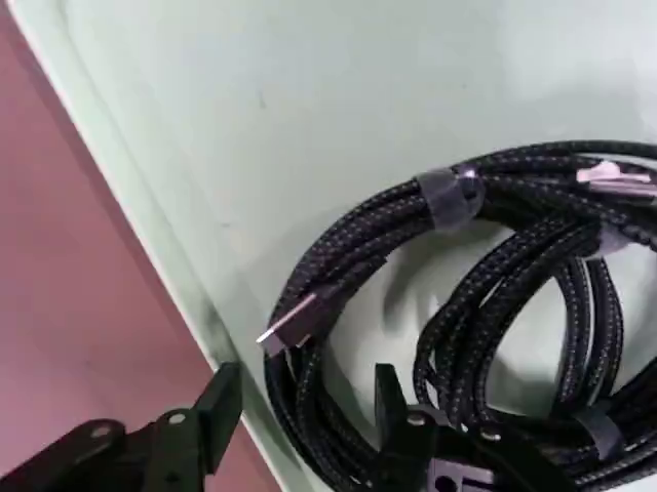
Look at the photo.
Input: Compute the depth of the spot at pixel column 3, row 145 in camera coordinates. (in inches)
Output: about 6.1 inches
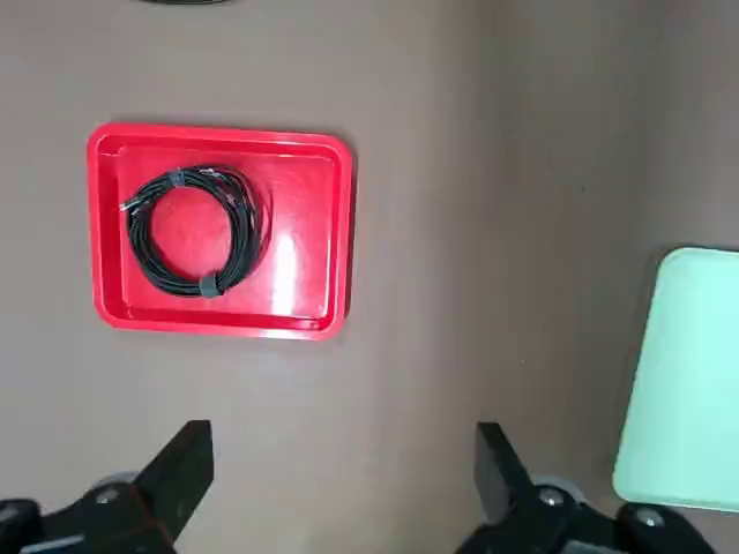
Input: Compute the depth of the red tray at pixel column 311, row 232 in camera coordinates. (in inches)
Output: about 23.8 inches
